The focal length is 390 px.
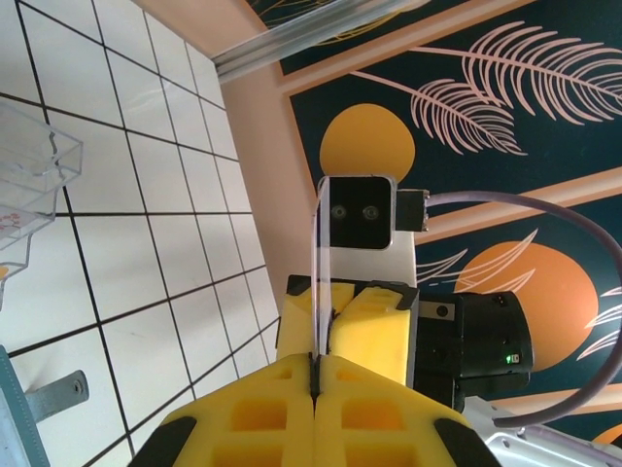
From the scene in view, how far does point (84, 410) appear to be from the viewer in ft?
0.990

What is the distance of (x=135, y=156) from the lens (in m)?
0.441

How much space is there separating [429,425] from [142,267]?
1.305 feet

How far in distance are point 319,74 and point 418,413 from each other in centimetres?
76.8

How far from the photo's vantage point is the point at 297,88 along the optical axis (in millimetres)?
763

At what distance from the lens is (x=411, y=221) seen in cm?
21.0

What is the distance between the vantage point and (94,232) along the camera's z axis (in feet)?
1.174

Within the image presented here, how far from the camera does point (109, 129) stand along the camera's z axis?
0.411 m

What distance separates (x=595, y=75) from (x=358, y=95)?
392 mm

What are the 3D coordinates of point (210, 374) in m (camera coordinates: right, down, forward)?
(-0.121, 0.170, 0.470)

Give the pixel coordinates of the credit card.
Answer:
(317, 253)

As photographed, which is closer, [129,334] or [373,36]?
[129,334]

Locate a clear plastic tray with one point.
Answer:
[34,161]

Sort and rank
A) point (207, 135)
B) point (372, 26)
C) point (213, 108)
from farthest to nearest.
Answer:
point (372, 26)
point (213, 108)
point (207, 135)

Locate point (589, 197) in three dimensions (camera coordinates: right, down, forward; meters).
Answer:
(0.467, -0.064, 0.634)

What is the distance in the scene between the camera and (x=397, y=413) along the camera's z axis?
68 millimetres

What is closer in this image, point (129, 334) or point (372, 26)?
point (129, 334)

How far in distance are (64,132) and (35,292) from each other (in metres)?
0.153

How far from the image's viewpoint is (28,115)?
1.033ft
